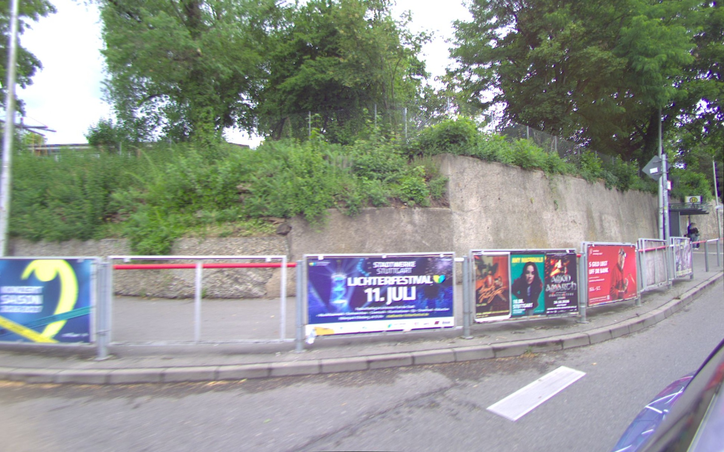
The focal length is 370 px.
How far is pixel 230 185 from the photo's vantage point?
8.68 metres

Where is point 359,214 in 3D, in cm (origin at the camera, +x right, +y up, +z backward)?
(6, 15, -817)

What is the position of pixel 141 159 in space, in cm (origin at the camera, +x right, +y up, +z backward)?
(-788, 218, -1369)

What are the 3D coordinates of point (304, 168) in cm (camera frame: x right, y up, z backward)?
(-114, 110, -801)

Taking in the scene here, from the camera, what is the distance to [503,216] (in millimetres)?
11245

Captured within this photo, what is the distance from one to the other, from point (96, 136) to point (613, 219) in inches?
946

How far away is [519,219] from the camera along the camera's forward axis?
11.8m

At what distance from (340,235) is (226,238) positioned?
235 centimetres

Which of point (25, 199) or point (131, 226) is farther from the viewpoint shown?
point (25, 199)

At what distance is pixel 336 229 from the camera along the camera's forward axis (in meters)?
7.97

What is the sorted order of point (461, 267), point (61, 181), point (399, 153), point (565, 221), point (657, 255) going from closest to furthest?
1. point (461, 267)
2. point (657, 255)
3. point (399, 153)
4. point (61, 181)
5. point (565, 221)

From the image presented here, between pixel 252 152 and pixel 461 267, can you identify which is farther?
pixel 252 152

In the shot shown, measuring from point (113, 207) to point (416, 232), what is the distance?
7.19 m

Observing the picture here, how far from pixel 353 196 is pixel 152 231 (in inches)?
169

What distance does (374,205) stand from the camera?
27.1 ft

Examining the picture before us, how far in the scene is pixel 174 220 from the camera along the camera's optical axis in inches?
311

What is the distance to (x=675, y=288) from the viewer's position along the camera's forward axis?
7.80 meters

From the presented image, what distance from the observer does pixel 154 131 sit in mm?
15974

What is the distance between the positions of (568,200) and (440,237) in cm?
830

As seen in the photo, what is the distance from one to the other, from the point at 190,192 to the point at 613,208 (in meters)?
18.5

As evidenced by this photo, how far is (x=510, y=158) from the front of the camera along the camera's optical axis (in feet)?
39.4

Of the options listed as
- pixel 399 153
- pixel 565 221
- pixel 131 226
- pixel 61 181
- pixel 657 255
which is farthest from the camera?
pixel 565 221

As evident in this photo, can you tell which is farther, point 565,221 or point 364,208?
point 565,221
